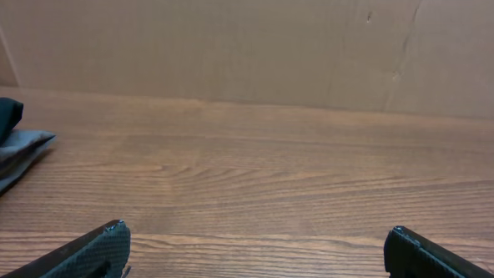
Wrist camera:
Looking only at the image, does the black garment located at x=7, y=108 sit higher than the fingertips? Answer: yes
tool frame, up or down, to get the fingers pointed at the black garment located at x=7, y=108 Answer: down
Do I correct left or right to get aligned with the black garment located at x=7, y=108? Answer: left
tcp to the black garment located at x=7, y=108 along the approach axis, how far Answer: 0.232 m
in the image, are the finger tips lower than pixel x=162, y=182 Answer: yes
